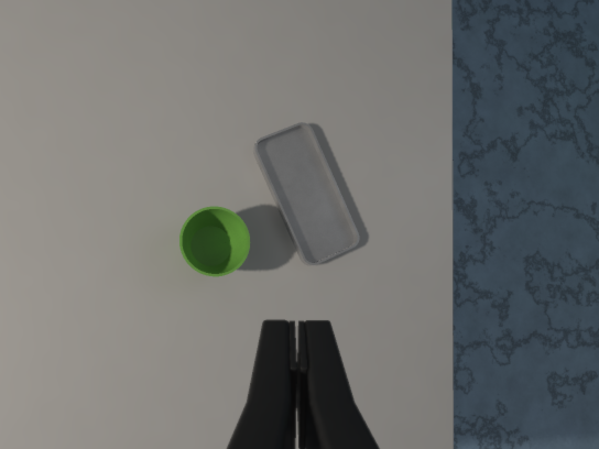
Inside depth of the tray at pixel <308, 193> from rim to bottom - 0.008 metres
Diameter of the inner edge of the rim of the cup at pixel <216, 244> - 0.052 metres
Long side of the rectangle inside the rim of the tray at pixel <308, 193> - 0.119 metres
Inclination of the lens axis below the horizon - 73°
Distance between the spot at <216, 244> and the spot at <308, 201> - 0.094 metres
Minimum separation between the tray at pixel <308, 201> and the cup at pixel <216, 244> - 0.047 metres
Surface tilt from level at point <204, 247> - 0°
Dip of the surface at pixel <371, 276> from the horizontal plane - 0°
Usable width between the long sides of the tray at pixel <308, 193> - 0.054 metres
